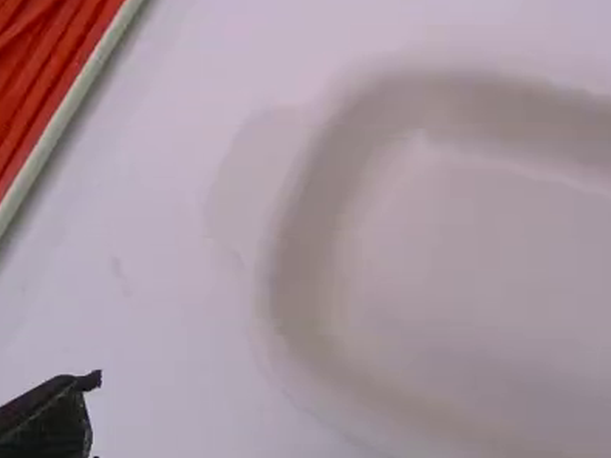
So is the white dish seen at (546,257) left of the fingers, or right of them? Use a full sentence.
Relative to the end effector, the white dish seen at (546,257) falls on the right.
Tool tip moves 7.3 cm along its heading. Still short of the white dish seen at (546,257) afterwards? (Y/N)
Y
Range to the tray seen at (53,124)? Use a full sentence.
The tray seen at (53,124) lies at roughly 27.3 cm from the camera.
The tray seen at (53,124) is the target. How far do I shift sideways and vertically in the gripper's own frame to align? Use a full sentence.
To line the gripper up with the tray seen at (53,124) in its own frame, it should move 14.9 cm to the left and 2.2 cm down.
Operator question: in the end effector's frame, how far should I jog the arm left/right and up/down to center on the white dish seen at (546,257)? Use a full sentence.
In the gripper frame, pointing the fingers straight at the white dish seen at (546,257) calls for a shift of 6.5 cm to the right and 5.8 cm down.
